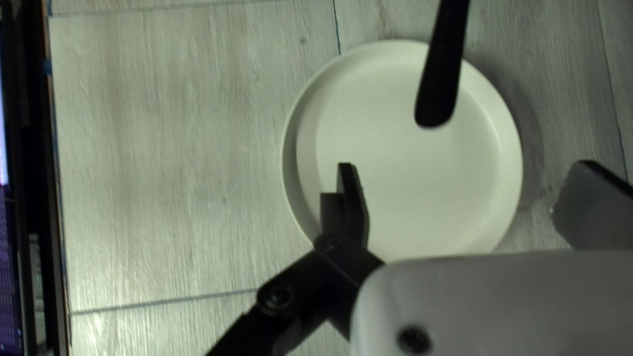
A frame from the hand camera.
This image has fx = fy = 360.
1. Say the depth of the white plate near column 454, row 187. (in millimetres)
about 381 mm
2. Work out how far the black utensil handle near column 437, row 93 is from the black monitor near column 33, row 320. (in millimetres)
about 416 mm
